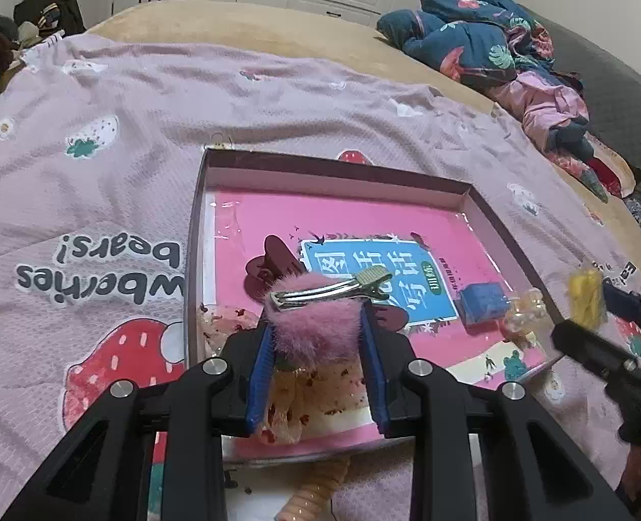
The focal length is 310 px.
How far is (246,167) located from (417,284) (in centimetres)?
17.8

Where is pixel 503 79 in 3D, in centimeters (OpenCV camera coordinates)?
(67.2, -63.7, 85.0)

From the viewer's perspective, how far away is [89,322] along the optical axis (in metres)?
0.159

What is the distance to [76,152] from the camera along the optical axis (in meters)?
0.225

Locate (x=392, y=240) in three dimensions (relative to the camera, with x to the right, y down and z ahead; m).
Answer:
(0.065, -0.017, 0.279)

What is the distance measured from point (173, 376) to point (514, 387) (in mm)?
170

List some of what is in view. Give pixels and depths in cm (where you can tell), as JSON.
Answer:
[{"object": "fluffy pink hair clip", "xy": [313, 317], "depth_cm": 10.8}, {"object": "peach spiral hair tie", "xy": [318, 489]}, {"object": "pink strawberry blanket", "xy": [64, 164], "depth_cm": 21.1}, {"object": "open pink-lined box", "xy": [333, 167], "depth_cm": 28.4}]

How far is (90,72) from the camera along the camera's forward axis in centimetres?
32.0

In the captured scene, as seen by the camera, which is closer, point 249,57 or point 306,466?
point 306,466

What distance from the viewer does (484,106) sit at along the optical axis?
0.797m

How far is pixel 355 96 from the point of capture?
0.448 meters

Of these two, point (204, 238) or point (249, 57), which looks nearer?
point (204, 238)

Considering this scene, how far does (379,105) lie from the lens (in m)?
0.460

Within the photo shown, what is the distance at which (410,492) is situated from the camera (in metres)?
0.148

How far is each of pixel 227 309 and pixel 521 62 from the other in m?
1.284

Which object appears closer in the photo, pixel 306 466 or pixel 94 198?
pixel 306 466

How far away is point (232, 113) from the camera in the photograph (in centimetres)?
32.3

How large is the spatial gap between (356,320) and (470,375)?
0.512ft
